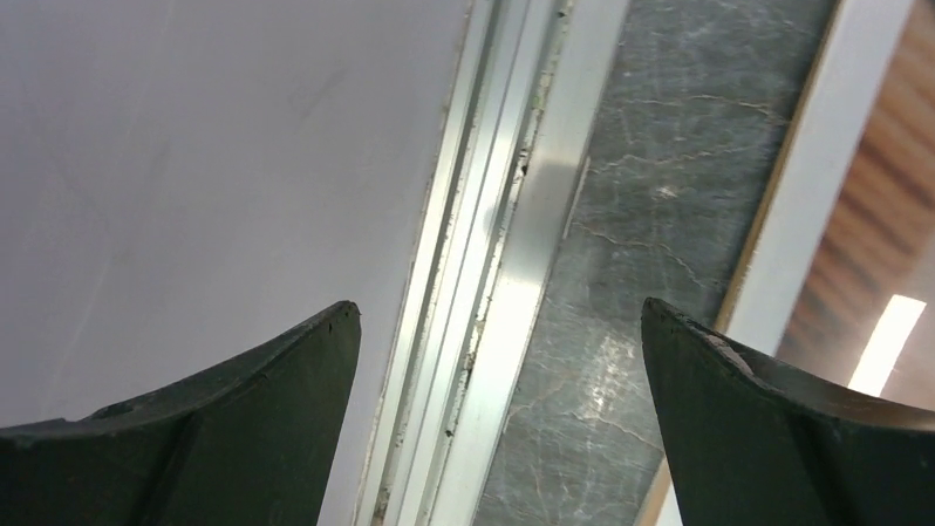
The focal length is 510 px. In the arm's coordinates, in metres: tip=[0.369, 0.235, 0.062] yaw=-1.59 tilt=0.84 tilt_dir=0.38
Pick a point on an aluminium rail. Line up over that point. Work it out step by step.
Aluminium rail: pixel (517, 236)
Where the gripper would land: (550, 282)
Error right in the picture ≈ -0.019 m
Error up in the picture ≈ 0.016 m
Picture right, in the arm's axes = (cos(yaw), sin(yaw)) = (cos(-1.59), sin(-1.59)) = (-0.019, -1.000)
Picture up, in the arm's axes = (-sin(yaw), cos(yaw)) = (1.000, -0.019)
Move = error right × picture right + error up × picture up = -0.019 × (-0.019, -1.000) + 0.016 × (1.000, -0.019) = (0.016, 0.019) m
Target = tip + move = (0.369, 0.235) + (0.016, 0.019) = (0.385, 0.254) m
Distance to move = √(0.016² + 0.019²) = 0.025 m
Lined up to begin with (within 0.02 m)? 0.025 ≥ 0.02, so no
